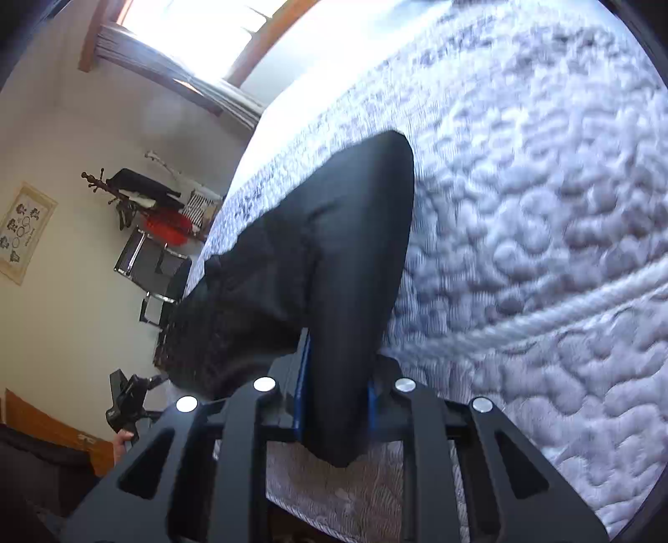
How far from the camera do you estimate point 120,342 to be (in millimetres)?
1561

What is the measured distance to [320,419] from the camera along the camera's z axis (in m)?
0.091

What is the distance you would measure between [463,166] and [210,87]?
2.331m

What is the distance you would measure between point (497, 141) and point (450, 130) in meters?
0.051

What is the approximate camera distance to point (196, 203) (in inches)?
89.45

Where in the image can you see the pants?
(334, 259)

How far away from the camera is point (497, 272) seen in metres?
0.121

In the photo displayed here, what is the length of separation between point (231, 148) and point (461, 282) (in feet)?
8.885

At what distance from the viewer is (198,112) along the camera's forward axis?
1812 mm

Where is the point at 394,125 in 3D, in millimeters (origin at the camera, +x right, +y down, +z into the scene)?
(64, -171, 250)

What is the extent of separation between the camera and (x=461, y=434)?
0.202 feet

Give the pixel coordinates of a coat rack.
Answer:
[99, 183]

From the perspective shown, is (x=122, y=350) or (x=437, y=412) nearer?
(x=437, y=412)

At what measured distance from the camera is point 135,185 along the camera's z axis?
156.6cm

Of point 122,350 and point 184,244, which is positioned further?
point 184,244

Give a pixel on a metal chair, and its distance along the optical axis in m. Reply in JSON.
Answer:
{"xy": [154, 267], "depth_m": 1.593}

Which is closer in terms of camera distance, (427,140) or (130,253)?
(427,140)

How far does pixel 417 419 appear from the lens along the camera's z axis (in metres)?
0.060

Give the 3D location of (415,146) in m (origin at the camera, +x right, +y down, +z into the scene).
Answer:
(0.070, -0.117, 0.204)

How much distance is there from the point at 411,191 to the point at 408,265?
51mm
